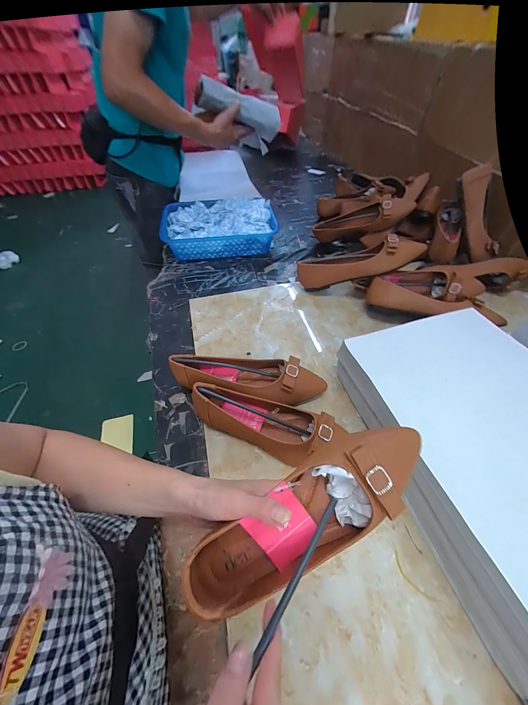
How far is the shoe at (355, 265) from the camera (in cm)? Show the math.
Edges: (298, 282), (426, 244)
Actual size across the view ~ 30.2 cm
Apparent size = sqrt((426 - 298)**2 + (282 - 244)**2) = 134 px
Focal length ~ 260 px
Depth = focal length * actual size / apparent size = 260 * 30.2 / 134 = 58.6 cm
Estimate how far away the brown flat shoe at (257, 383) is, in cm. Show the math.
Edges: (175, 379), (326, 382)
Actual size across the view ~ 26.6 cm
Apparent size = sqrt((326 - 175)**2 + (382 - 379)**2) = 151 px
Depth = focal length * actual size / apparent size = 260 * 26.6 / 151 = 45.8 cm
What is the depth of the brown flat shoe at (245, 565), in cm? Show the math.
Edges: (183, 592), (420, 443)
Actual size across the view ~ 26.7 cm
Apparent size = sqrt((420 - 183)**2 + (592 - 443)**2) = 280 px
Depth = focal length * actual size / apparent size = 260 * 26.7 / 280 = 24.8 cm
